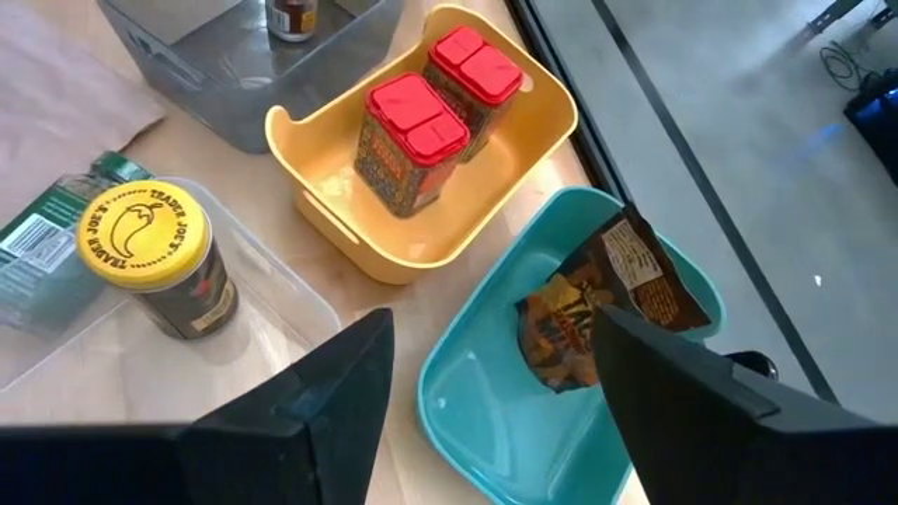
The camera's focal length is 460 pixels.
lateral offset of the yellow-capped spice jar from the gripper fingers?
13.7 centimetres left, roughly.
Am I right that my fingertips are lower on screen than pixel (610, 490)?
No.
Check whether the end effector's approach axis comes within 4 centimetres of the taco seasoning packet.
No.
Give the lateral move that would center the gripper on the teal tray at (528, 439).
Best guess: 4.4 centimetres right.
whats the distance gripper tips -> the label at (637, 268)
20.3 centimetres.
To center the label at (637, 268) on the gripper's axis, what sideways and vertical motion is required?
Go 10.6 centimetres right and 5.4 centimetres down.
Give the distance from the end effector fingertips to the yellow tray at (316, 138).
The gap is 26.2 centimetres.
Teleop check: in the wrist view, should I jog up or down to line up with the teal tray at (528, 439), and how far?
You need 17.7 centimetres down.
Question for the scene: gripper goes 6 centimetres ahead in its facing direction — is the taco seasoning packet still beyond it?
Yes.
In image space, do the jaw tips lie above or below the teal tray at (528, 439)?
In the image, the jaw tips are above the teal tray at (528, 439).
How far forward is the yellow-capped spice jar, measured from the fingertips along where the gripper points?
Around 8.2 centimetres forward.
